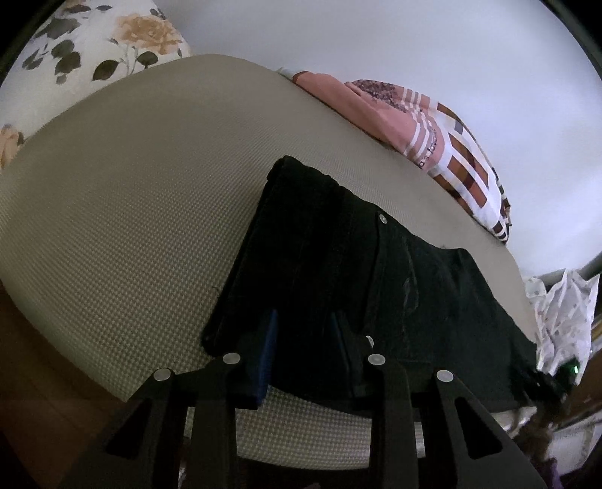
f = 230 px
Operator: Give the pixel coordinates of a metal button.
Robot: x=383, y=219
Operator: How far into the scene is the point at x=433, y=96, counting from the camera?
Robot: 0.440 m.
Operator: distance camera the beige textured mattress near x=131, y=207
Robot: 0.141 m.
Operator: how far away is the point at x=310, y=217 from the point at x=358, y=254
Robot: 0.045 m.
